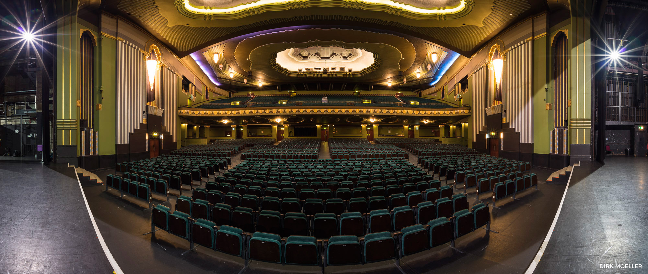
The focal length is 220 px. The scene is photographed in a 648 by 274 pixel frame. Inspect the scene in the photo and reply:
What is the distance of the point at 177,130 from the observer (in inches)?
771

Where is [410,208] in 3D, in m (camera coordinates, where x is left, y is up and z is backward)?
(-1.55, -1.28, -3.97)

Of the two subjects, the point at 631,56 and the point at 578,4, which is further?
the point at 631,56

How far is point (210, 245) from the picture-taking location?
3188 millimetres

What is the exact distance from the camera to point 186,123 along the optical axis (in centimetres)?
2177

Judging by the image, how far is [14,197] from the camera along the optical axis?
200 inches

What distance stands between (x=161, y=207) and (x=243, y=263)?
1.91 meters

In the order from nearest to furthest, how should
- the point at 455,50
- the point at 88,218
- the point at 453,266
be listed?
the point at 453,266 < the point at 88,218 < the point at 455,50

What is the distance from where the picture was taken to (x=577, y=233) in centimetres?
346

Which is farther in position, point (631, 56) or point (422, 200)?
point (631, 56)

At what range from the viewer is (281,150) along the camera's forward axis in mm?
15594

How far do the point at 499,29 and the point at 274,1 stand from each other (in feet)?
45.7

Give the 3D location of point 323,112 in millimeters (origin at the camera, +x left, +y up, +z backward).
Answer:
(16, 2354, -21547)

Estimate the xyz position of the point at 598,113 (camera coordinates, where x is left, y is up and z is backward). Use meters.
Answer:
(-13.23, 1.12, -10.72)

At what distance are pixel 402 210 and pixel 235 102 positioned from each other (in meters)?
24.2

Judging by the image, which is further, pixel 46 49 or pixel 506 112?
pixel 506 112

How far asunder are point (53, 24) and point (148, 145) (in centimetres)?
725

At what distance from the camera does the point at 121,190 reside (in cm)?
616

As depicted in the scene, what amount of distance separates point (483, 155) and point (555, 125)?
11.3 ft

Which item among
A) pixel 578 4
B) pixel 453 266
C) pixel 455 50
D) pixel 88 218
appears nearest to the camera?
pixel 453 266

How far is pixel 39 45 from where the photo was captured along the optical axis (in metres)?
11.1

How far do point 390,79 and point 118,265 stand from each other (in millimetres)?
25672

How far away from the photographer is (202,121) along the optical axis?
22.5m
